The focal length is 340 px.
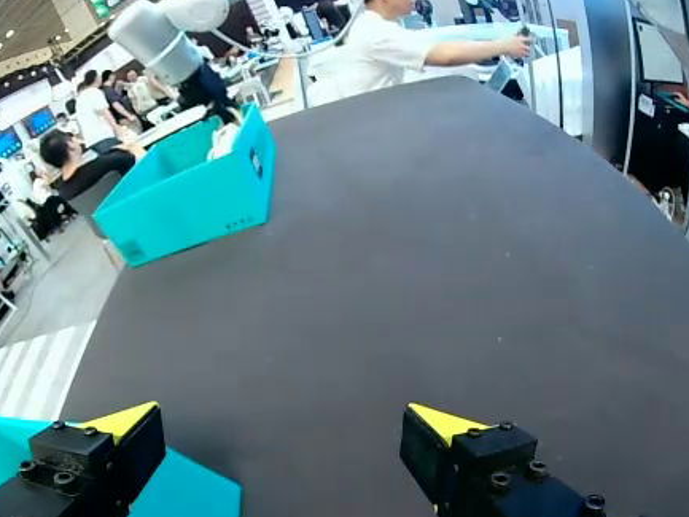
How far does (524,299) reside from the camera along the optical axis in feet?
1.06

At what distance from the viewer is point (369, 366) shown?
31.2cm

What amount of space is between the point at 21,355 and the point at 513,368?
127.37 inches

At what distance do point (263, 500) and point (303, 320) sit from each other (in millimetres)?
201

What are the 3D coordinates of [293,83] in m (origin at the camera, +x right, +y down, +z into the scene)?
(-0.423, -1.689, 2.902)

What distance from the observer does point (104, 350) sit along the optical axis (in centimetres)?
41.0

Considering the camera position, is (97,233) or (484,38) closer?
(97,233)

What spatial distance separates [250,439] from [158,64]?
2.062 ft

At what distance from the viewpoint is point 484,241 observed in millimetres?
400

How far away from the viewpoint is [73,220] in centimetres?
381.6

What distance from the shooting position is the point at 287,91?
271.0 cm

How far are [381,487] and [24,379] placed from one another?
275.0 centimetres

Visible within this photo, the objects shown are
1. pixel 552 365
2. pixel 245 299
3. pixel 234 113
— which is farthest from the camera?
pixel 234 113

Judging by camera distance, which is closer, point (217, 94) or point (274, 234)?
point (274, 234)

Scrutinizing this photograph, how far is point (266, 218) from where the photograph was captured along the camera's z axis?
561mm

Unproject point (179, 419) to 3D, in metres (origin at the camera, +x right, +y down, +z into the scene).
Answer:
(-0.175, 0.175, 0.303)

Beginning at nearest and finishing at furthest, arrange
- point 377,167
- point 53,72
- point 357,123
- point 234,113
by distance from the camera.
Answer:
1. point 377,167
2. point 234,113
3. point 357,123
4. point 53,72

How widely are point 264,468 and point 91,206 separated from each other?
173.1 centimetres

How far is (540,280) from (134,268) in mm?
673

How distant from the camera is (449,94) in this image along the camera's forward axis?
2.786 feet

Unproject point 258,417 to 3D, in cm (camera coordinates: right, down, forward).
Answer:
(-7.9, 15.4, 29.2)

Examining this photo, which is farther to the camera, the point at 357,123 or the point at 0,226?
the point at 0,226

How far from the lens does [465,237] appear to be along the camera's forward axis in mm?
413
